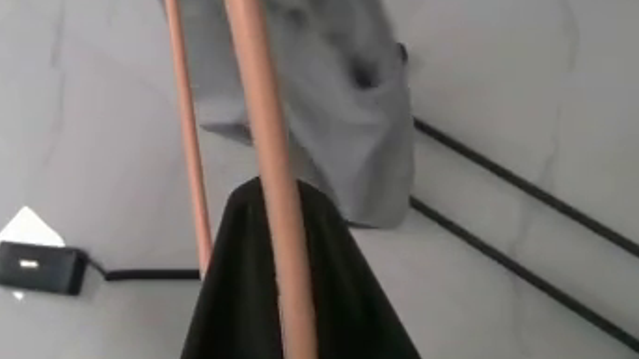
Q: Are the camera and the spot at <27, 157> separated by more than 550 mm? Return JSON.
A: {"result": true}
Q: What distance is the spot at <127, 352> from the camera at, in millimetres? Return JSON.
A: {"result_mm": 1156}
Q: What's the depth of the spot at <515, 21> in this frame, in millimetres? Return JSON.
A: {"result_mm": 1328}
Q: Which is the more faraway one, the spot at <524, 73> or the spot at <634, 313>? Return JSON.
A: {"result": "spot at <524, 73>"}
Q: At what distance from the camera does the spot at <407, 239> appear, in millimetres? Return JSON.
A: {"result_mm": 1181}
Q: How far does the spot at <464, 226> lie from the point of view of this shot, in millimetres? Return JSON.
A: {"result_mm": 1182}
